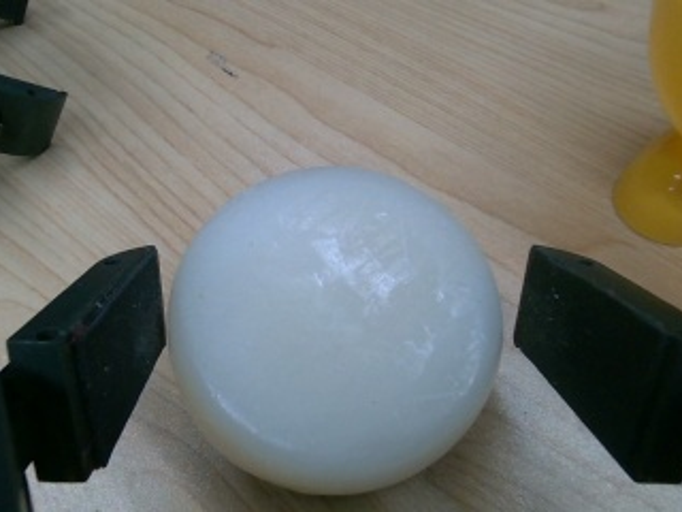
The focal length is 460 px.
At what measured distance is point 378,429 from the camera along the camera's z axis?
0.08 metres

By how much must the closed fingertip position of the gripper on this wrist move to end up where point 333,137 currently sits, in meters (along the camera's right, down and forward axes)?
(-0.002, -0.047, 0.039)

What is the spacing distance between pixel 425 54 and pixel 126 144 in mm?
111

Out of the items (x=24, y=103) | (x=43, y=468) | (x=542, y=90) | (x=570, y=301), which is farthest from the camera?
(x=542, y=90)

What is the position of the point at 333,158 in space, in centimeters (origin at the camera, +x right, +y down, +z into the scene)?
(-0.3, -3.1, 14.8)

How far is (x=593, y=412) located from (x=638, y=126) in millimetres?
114

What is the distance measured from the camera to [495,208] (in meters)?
0.14

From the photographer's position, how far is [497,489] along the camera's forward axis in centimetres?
10.3

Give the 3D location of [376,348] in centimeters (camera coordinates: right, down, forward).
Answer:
(0.6, 1.6, 8.1)

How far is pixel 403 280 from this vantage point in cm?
8.6

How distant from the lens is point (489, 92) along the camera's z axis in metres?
0.16

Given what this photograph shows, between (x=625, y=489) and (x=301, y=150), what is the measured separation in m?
0.12

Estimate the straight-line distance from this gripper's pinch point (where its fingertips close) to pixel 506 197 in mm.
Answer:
63

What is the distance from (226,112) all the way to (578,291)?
0.12 meters

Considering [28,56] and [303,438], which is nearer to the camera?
[303,438]

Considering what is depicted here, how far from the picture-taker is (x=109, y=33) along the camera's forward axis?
180 mm

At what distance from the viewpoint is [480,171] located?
14.6 cm

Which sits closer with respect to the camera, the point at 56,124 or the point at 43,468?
the point at 43,468

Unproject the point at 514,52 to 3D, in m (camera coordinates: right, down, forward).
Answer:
(0.062, -0.074, 0.173)

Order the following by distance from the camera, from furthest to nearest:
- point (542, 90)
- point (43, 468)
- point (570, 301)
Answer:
point (542, 90)
point (570, 301)
point (43, 468)

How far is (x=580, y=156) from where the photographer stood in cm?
14.9

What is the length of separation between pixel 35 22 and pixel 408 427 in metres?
0.22

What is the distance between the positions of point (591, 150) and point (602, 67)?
4.0 cm

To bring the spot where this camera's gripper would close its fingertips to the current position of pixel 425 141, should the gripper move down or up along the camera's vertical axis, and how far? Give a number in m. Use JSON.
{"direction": "up", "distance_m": 0.045}

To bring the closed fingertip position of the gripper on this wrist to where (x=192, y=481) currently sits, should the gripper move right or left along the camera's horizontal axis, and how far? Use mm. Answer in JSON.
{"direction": "left", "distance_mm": 33}

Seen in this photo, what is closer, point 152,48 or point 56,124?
point 56,124

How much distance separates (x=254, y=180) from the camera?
0.14 meters
